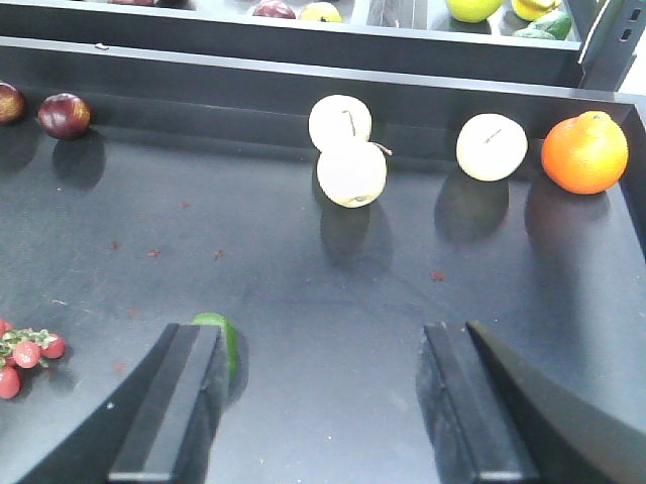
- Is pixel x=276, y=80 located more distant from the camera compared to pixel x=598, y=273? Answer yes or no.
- yes
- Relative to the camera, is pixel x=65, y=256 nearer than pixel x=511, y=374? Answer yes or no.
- no
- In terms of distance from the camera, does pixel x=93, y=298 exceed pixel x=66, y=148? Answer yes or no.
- no
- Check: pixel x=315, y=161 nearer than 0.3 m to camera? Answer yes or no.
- no
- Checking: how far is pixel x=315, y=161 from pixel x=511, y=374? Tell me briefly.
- Roughly 0.595 m in a straight line.
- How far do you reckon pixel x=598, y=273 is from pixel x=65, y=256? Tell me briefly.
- About 0.591 m.
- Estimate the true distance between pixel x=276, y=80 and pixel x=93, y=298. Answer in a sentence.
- The distance is about 0.374 m.
